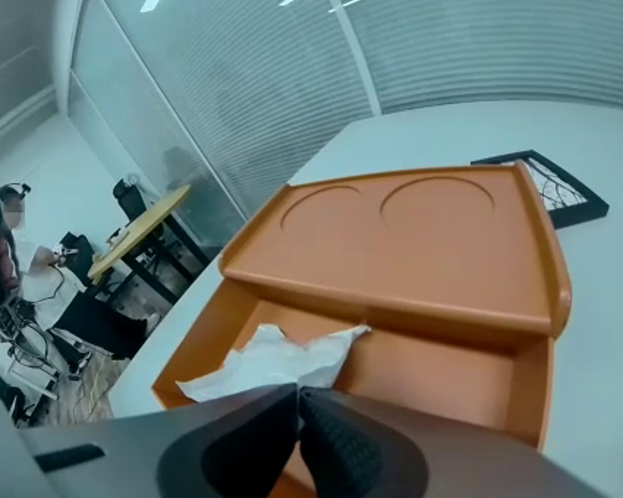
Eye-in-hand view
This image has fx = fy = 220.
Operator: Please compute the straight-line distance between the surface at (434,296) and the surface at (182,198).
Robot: 1481 mm
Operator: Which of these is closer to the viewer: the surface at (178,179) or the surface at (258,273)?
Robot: the surface at (258,273)
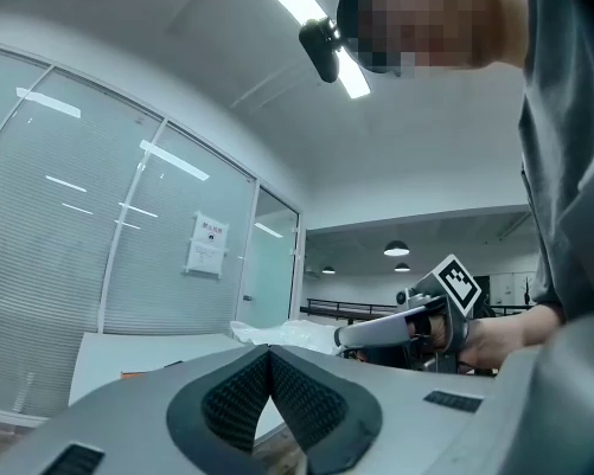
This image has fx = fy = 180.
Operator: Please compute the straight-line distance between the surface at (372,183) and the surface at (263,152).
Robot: 1529 mm
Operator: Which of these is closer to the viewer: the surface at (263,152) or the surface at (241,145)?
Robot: the surface at (241,145)
